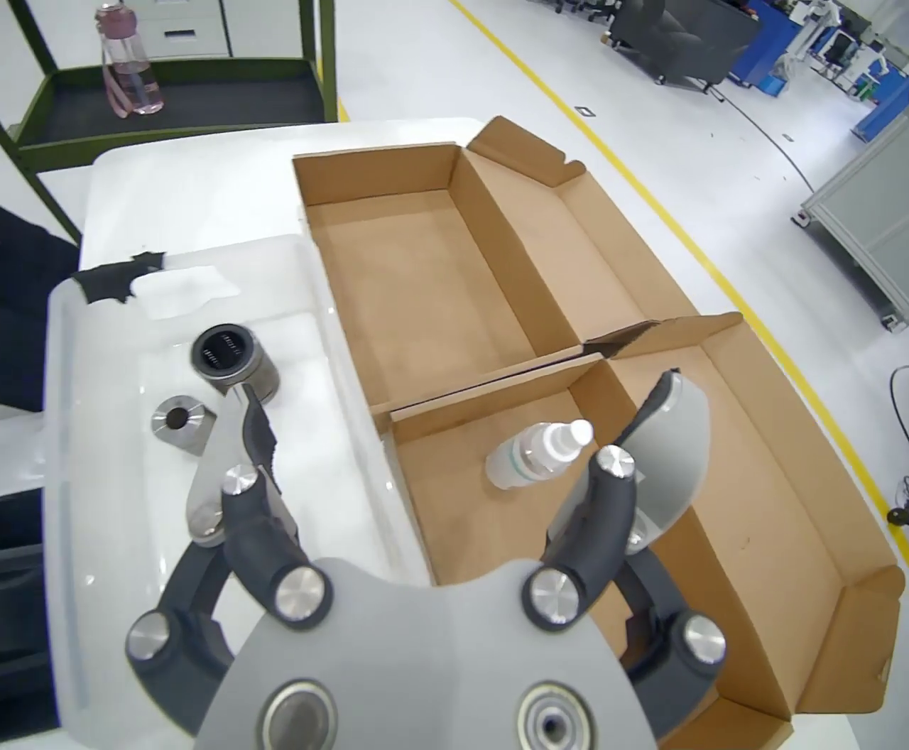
What does the short metal cylinder at column 225, row 355 measure across? -> ~4.7 centimeters
Can you estimate how far the small white-capped bottle at column 541, row 452 is from the short metal cylinder at column 225, row 355? -> ~26.4 centimeters
Which has the larger distance to the camera, the short metal cylinder at column 225, row 355 or the small white-capped bottle? -> the short metal cylinder
